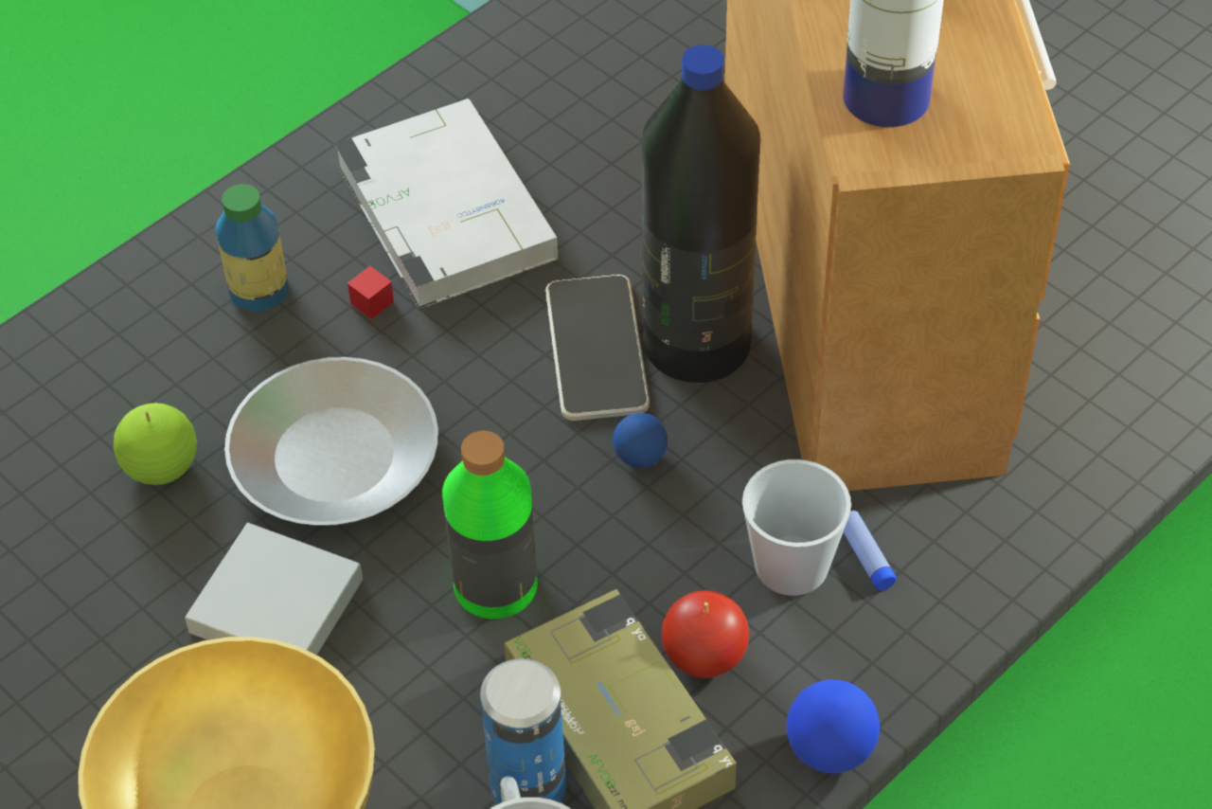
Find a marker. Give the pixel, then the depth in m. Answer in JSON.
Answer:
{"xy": [868, 552], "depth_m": 1.748}

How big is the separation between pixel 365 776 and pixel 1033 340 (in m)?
0.584

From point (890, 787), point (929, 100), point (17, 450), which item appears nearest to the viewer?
point (929, 100)

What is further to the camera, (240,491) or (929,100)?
(240,491)

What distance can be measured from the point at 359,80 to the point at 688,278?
1679 mm

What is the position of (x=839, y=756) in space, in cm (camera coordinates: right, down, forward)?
(16.1, 24.3, 160.8)

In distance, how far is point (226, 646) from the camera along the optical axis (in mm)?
1637

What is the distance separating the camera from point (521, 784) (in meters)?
1.587

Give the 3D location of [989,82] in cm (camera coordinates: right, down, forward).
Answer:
(26.5, -22.2, 160.6)

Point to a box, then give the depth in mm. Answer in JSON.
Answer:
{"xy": [275, 591], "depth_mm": 1729}

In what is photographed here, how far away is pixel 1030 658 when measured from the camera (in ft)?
8.945

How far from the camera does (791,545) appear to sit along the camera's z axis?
66.00 inches

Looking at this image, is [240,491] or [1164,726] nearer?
[240,491]

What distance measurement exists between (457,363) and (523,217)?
14.8 cm

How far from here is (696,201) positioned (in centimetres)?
171.3

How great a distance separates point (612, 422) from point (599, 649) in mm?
241

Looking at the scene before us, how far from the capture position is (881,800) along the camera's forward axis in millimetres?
2612

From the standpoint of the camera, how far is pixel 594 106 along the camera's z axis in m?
2.079

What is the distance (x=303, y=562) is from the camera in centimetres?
174.6
